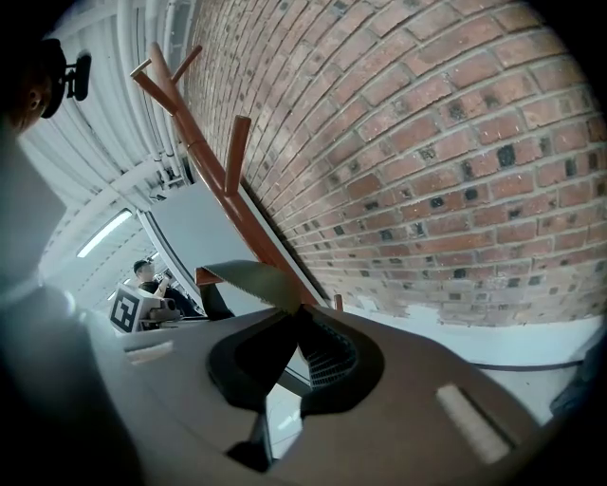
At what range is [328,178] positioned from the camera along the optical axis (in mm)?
442

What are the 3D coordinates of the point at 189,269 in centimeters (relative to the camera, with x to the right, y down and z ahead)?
(-53.3, 13.9, 55.3)

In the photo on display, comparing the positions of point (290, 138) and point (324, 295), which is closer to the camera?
point (290, 138)

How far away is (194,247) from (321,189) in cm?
62.0

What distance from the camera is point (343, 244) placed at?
22.97 inches

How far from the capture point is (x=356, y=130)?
0.963ft

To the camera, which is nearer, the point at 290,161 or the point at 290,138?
the point at 290,138

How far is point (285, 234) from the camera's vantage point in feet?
2.945

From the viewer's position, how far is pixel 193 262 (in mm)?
568

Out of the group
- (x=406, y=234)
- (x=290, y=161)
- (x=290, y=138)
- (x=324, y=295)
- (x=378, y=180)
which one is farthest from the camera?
(x=324, y=295)

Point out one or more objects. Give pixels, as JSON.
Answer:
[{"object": "strap", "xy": [248, 275]}]

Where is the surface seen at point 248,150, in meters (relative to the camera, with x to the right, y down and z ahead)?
(-0.280, -0.447, 0.625)

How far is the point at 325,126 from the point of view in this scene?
0.335 m

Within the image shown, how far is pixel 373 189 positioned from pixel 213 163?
37.6 cm

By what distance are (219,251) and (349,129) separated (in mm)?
709

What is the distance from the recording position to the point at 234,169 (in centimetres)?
14.5

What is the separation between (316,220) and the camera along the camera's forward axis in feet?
2.016

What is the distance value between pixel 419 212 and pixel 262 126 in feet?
2.041
